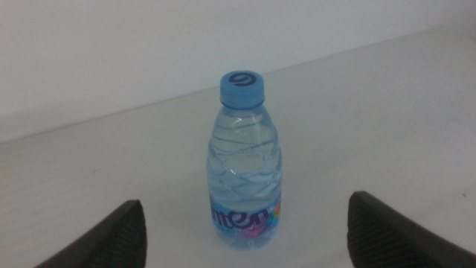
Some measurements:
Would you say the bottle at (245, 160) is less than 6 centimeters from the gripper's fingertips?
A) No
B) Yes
A)
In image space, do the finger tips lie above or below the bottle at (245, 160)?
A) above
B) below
B)
